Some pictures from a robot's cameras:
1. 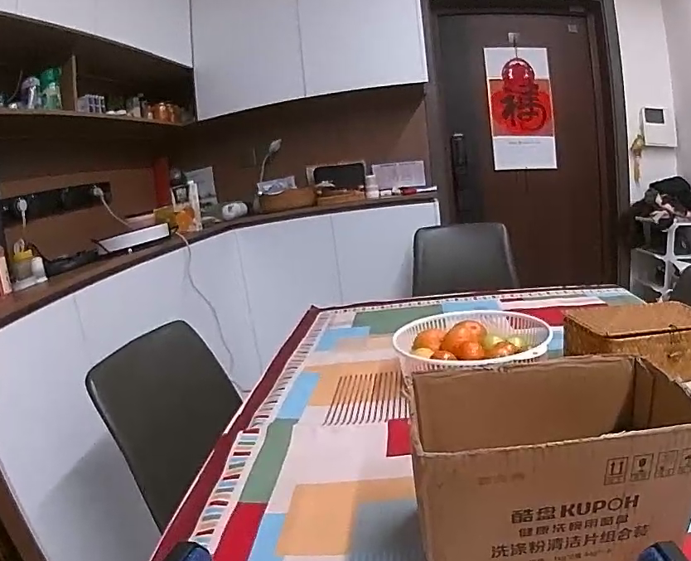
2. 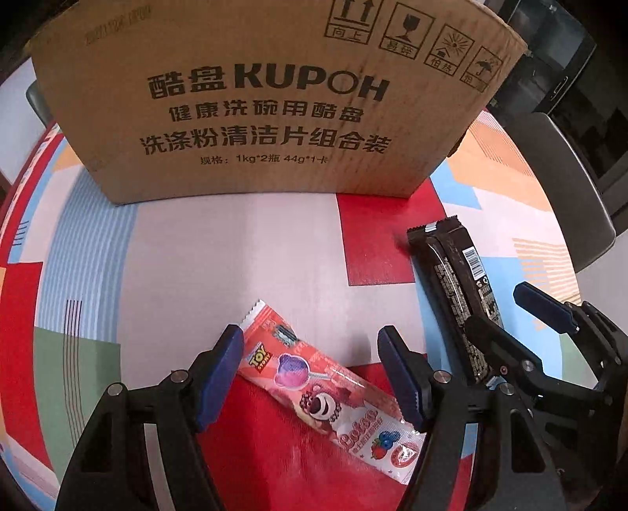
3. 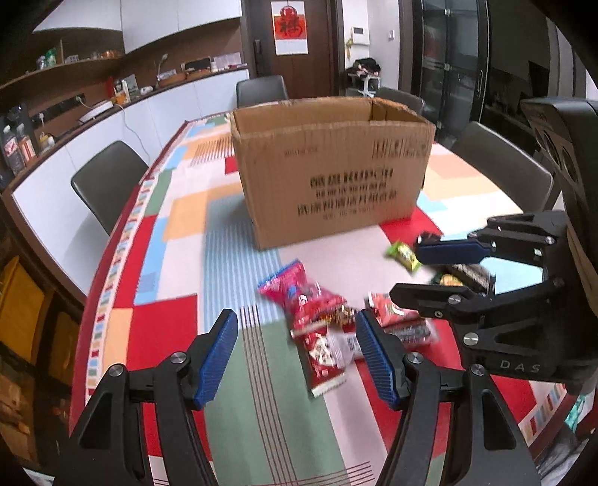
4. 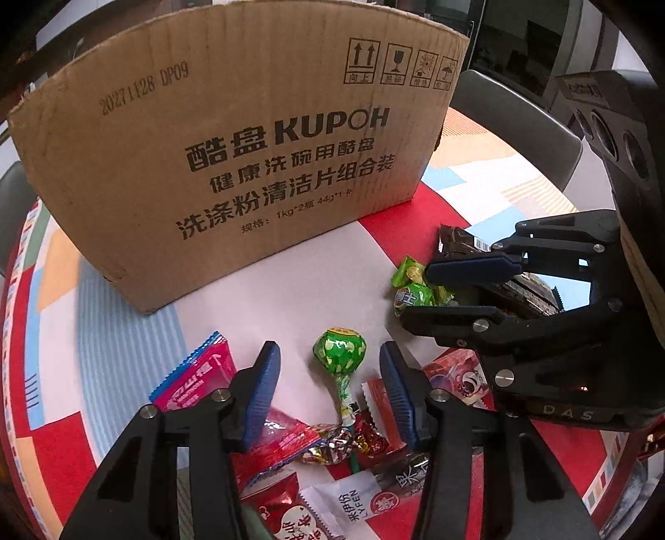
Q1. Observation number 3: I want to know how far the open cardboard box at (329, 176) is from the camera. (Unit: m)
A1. 0.23 meters

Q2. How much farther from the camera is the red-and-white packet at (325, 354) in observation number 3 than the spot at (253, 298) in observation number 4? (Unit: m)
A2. 0.03 meters

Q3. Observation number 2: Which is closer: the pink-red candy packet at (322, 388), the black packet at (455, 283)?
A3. the pink-red candy packet

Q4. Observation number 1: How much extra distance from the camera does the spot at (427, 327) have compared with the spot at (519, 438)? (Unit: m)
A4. 0.45 meters

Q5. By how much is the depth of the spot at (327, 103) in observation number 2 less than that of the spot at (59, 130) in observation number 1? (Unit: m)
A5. 1.45 meters

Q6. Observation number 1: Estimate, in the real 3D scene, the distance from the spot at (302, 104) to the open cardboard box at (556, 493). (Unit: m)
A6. 2.21 meters

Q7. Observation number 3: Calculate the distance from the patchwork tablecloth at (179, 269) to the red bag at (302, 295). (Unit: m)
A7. 0.18 meters

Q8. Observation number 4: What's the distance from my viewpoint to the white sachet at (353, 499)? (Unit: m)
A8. 0.09 meters

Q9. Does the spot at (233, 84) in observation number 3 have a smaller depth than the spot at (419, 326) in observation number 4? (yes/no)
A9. no

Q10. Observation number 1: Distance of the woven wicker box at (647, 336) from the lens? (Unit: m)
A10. 0.65 meters

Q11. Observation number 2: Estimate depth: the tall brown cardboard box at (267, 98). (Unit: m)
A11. 0.08 meters

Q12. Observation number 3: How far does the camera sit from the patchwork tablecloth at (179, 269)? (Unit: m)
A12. 0.28 meters

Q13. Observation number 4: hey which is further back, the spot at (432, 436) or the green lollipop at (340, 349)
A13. the green lollipop at (340, 349)

